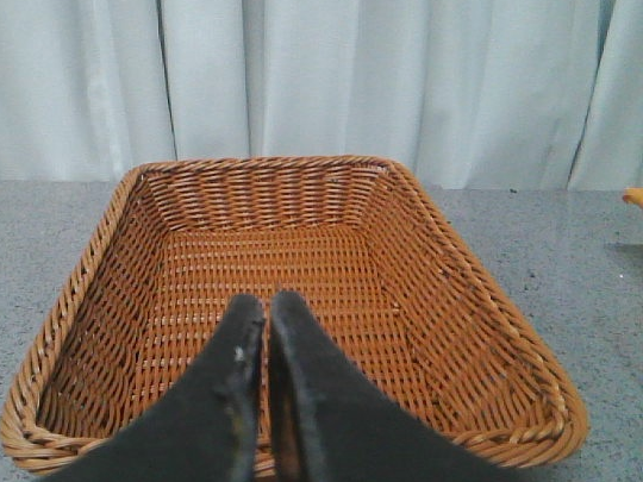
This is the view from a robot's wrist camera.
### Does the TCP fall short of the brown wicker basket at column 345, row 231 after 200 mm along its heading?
yes

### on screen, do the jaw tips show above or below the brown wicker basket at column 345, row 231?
In the picture, the jaw tips are below the brown wicker basket at column 345, row 231.

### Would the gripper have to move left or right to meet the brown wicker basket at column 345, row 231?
Right, no doubt.

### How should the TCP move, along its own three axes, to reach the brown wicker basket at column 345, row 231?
Shift 77 mm to the right, 135 mm down and 367 mm forward.

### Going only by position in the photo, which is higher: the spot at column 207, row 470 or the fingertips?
The fingertips are higher in the photo.

